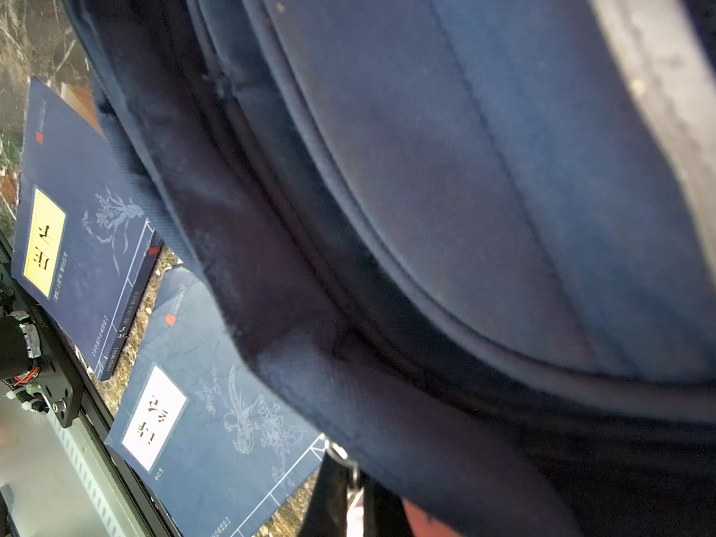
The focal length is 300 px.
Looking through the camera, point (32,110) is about 0.209 metres away.
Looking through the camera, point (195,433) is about 0.194 metres away.
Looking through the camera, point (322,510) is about 0.063 metres away.
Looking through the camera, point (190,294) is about 0.171 metres away.
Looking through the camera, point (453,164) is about 0.065 metres away.
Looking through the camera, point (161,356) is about 0.191 metres away.
